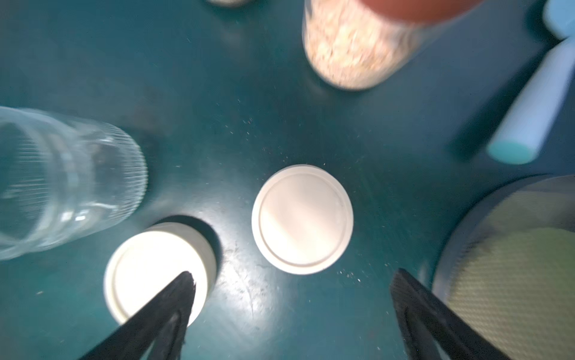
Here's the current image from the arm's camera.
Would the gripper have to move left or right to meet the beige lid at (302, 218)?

right

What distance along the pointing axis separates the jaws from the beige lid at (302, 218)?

around 6.7 centimetres

